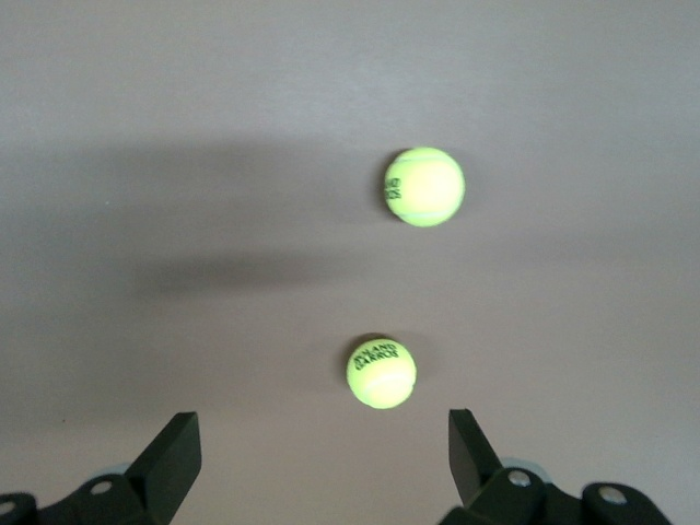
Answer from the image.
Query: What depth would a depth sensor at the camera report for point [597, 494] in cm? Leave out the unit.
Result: 9.6
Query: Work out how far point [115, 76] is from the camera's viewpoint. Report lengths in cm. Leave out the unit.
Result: 34.4
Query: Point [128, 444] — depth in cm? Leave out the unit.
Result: 44.9
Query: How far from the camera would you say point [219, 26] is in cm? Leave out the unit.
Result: 34.3
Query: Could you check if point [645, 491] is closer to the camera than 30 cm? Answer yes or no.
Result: no
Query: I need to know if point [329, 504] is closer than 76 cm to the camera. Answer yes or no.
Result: yes
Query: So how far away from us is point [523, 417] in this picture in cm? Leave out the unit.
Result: 50.5
